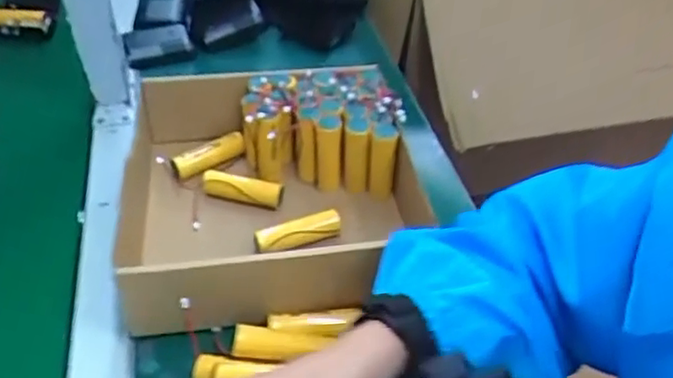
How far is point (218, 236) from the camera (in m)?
0.497
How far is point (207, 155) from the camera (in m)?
0.591
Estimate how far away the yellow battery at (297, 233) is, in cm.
52.1
